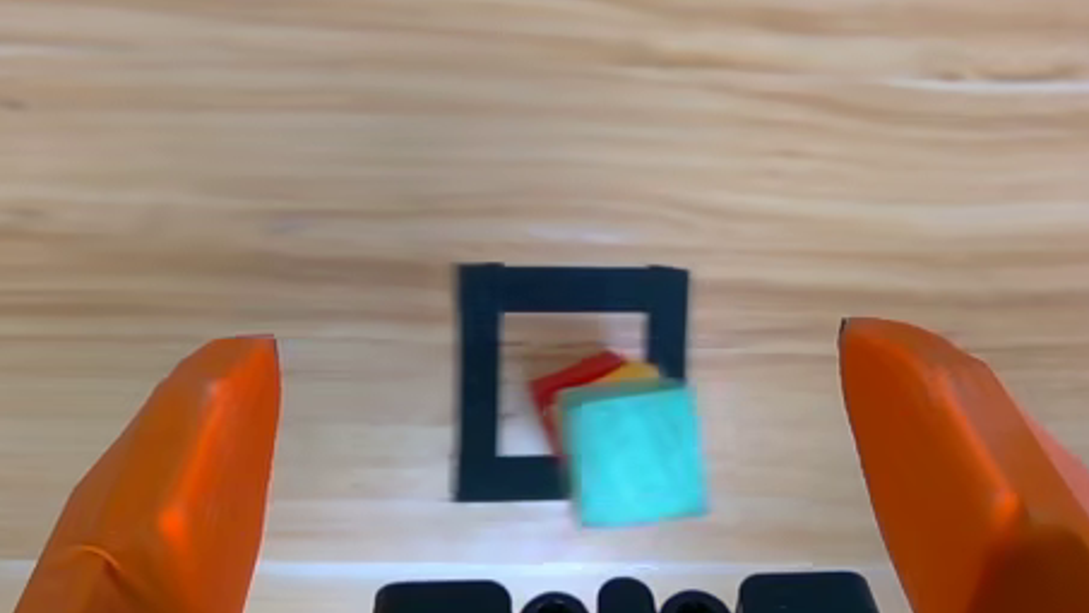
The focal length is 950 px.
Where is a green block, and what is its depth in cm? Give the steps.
Location: (631, 433)
Endpoints: (622, 385), (644, 523)
Span in the image = sqrt((644 - 622)^2 + (523 - 385)^2) = 140 px
Physical span: about 4.8 cm
Depth = focal length * physical span / span in the image = 950 * 4.8 / 140 = 32.6 cm
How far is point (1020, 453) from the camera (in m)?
0.102
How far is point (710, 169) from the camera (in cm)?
41.3
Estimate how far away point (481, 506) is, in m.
0.411
